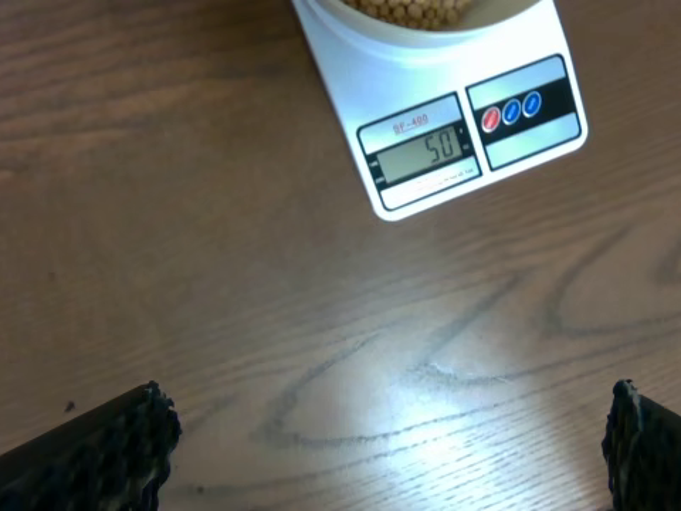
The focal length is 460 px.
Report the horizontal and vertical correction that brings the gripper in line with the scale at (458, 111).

39 mm right, then 27 mm up

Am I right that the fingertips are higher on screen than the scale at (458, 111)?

No

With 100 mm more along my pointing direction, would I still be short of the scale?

Yes

